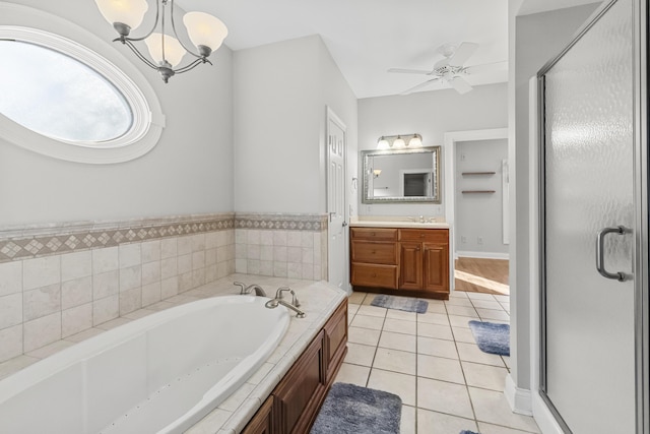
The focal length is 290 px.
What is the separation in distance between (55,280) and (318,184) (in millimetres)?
1831

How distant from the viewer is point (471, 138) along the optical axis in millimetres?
3844

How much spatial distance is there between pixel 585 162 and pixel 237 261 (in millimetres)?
2643

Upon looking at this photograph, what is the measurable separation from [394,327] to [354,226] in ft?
4.33

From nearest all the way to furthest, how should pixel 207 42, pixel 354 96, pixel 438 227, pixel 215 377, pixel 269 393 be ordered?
pixel 269 393 → pixel 207 42 → pixel 215 377 → pixel 438 227 → pixel 354 96

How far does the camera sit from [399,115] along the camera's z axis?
13.4 ft

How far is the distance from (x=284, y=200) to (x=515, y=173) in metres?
1.82

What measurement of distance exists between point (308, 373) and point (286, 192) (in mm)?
1640

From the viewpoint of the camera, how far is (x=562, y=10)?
5.01ft

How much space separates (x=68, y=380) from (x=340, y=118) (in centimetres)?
308

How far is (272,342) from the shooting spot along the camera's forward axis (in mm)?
1304

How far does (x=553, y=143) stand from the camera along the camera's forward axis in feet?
4.51

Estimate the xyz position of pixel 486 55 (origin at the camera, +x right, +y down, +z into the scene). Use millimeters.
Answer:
(1694, -1689, 2994)

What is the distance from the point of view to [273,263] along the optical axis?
2725 millimetres

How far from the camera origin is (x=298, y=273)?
2.65m

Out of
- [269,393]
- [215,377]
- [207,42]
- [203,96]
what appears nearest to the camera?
[269,393]

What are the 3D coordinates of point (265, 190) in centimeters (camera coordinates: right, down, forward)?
(-57, -25, 276)

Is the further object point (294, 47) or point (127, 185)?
point (294, 47)

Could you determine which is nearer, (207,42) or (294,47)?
(207,42)

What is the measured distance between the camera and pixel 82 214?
1.56m

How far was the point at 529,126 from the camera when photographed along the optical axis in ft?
5.07

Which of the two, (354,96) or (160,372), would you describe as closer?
(160,372)

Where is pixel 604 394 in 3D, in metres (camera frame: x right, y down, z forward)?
(1.00, 0.64, 1.03)
